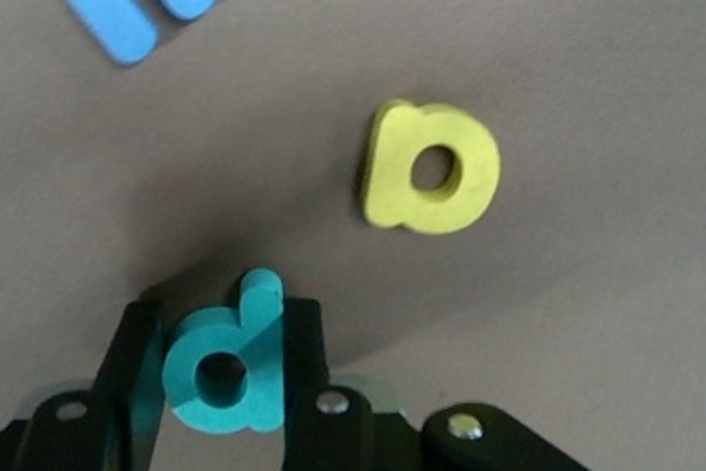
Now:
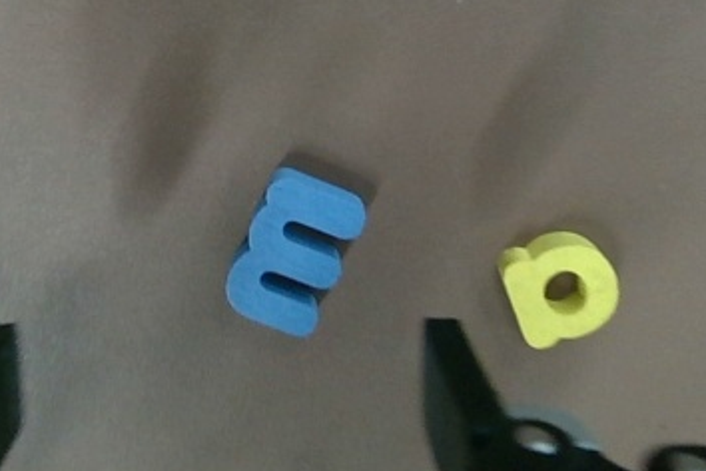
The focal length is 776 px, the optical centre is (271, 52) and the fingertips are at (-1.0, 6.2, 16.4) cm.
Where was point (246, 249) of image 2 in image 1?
out of view
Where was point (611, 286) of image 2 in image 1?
[487, 190]
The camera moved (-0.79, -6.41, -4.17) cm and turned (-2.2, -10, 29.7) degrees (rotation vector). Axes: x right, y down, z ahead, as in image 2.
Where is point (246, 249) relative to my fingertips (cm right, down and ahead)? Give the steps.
Match in image 1: out of view, so can't triangulate
Depth ≈ 18.1 cm
Right of the camera = (x - centre x) * depth / focal length = (246 - 271) * 18.1 / 776 = -0.6 cm
Down from the camera = (y - centre y) * depth / focal length = (249 - 52) * 18.1 / 776 = 4.6 cm
From the fingertips = (right, down, depth) - fingertips = (-0.6, 4.6, 18.1) - (-1.0, 6.2, 16.4) = (0.4, -1.6, 1.7) cm
Between the fingers? no
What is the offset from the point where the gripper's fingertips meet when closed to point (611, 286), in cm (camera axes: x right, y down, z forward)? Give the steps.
Match in image 1: (487, 190)
Lens distortion: small
Without the rotation = (487, 190) rotated by (2.2, 10, -29.7) degrees = (672, 0)
Parallax in y = 0 - 286 = -286 px
Pixels from centre = 0 - 52 = -52 px
Depth = (focal length * move down - pixels from centre * move ahead) / parallax = (776 * (-6.41) - (-52) * (-4.17)) / (-286) = (-4974.16 - 216.84) / (-286) = -5191 / (-286) = 18.2 cm
Right of the camera = (x - centre x) * depth / focal length = (611 - 271) * 18.2 / 776 = 8.0 cm
Down from the camera = (y - centre y) * depth / focal length = (286 - 52) * 18.2 / 776 = 5.5 cm
From the fingertips = (right, down, depth) - fingertips = (8.0, 5.5, 18.2) - (-1.0, 6.2, 16.4) = (9.0, -0.7, 1.8) cm
Between the fingers? no
